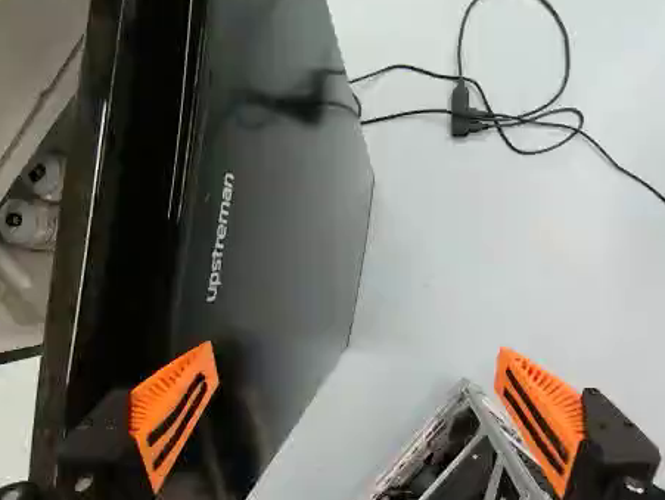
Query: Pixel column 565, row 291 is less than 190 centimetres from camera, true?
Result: yep
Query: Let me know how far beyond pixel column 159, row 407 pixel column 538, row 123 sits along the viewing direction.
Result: Around 75.1 centimetres, I think.
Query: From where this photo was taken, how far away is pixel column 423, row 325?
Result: Looks like 89.5 centimetres.
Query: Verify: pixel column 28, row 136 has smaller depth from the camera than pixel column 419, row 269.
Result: yep
